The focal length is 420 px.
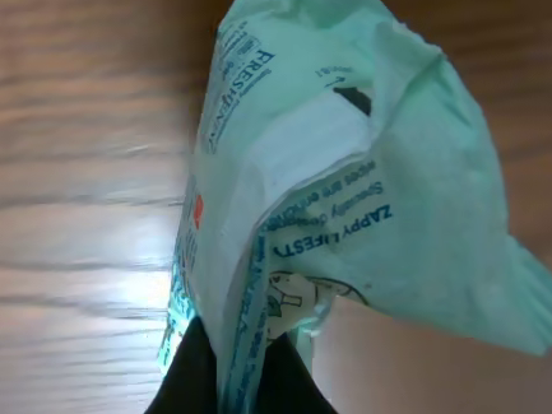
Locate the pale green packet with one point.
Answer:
(357, 187)

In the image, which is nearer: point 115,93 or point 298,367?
point 298,367

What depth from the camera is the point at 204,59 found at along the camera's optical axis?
0.385ft

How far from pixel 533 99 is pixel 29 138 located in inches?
6.09

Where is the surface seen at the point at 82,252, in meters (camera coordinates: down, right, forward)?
(0.016, -0.066, 0.135)

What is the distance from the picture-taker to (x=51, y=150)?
0.121 m

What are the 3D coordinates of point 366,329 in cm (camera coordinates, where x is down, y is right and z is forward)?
(4.5, 3.3, 16.0)

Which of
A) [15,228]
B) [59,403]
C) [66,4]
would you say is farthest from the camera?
[59,403]

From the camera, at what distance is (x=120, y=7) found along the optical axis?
0.358 ft

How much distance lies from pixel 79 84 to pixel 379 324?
132 millimetres

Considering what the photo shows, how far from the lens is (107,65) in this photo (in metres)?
0.114

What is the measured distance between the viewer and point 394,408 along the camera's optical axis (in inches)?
6.94

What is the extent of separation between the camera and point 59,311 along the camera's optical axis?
14.2cm

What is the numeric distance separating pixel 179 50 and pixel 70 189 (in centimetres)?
5.6

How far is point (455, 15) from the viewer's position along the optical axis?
0.402 ft

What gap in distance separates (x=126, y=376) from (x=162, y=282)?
0.045m

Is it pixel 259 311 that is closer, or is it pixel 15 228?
pixel 259 311

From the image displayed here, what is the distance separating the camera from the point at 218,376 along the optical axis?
68 millimetres
